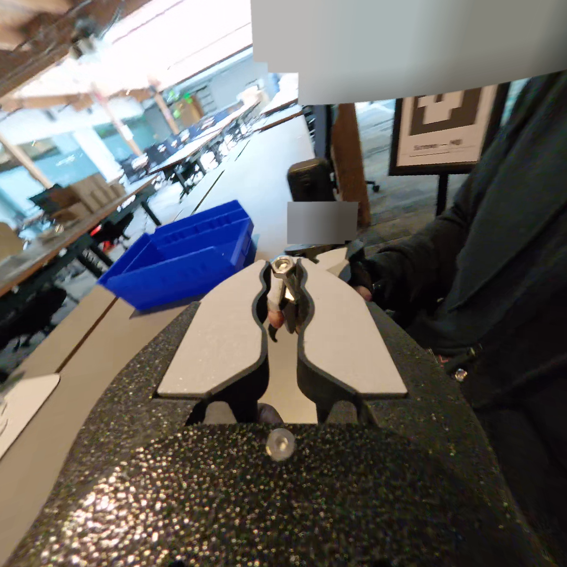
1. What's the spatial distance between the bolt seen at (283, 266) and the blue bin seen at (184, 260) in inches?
around 13.8 in
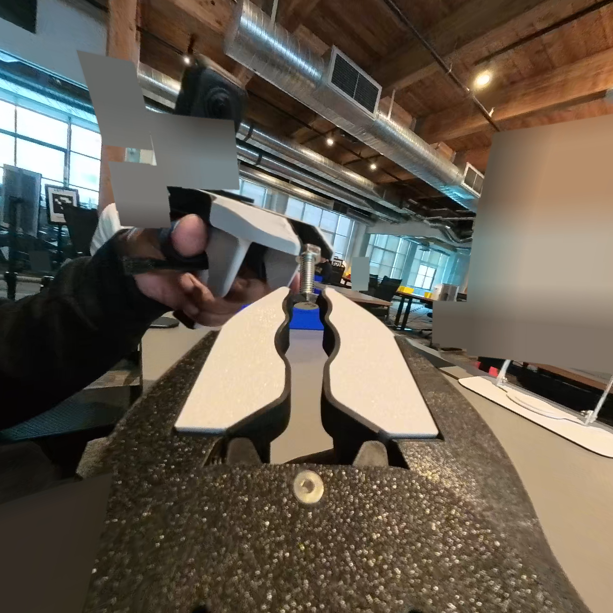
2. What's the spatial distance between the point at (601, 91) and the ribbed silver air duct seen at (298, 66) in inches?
around 112.4 in
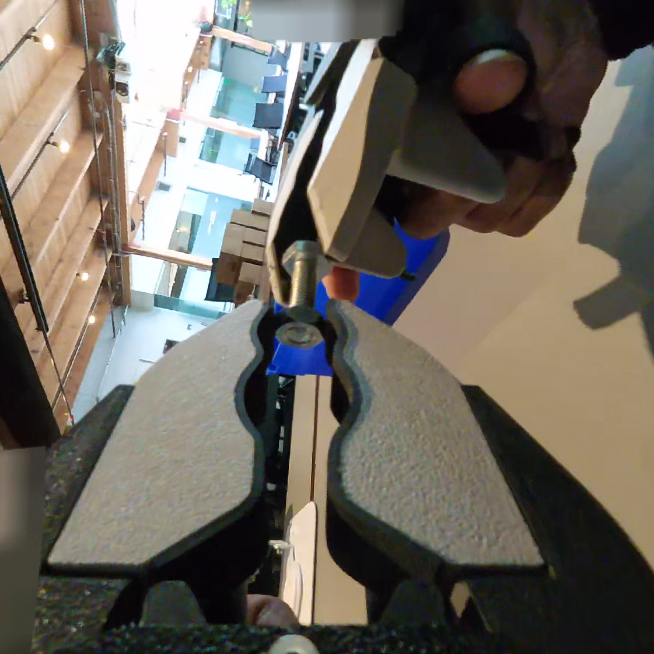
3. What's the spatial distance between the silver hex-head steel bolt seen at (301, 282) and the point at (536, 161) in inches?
around 4.5 in
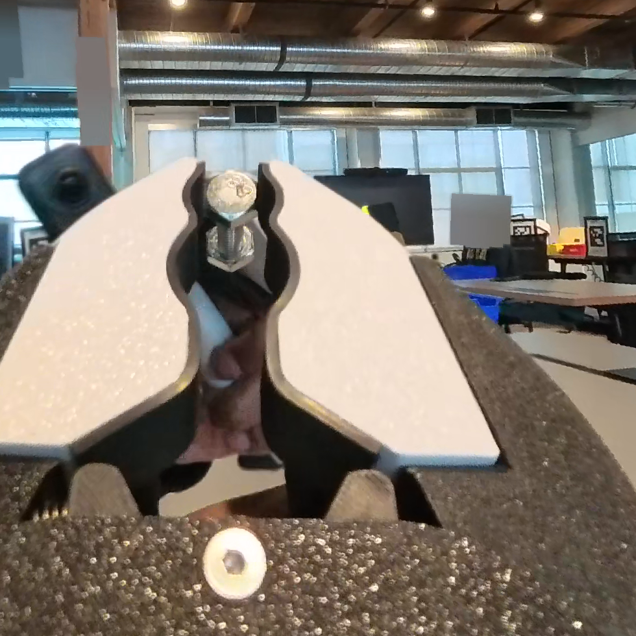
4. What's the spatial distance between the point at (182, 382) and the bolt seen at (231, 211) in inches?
around 2.6 in
